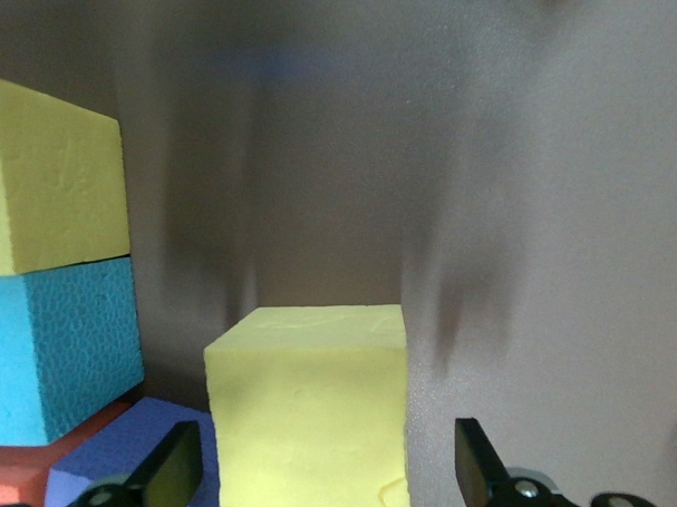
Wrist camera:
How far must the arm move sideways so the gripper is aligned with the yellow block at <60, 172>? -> 9.3cm left.
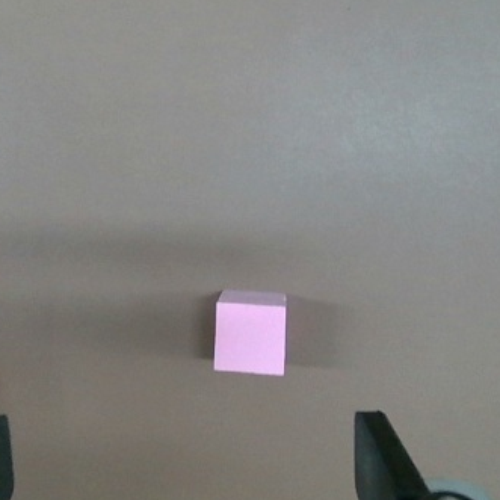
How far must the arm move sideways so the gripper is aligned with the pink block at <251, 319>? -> 3.8cm right.
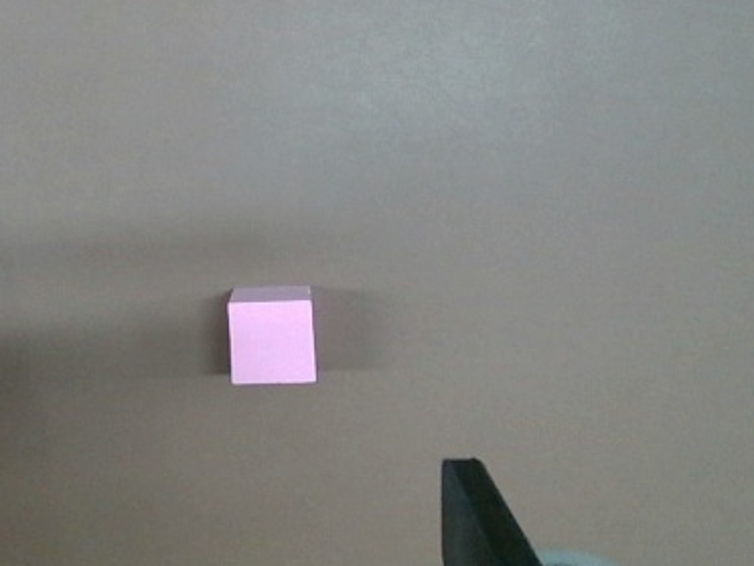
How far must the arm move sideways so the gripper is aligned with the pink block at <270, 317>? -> 1.9cm right.
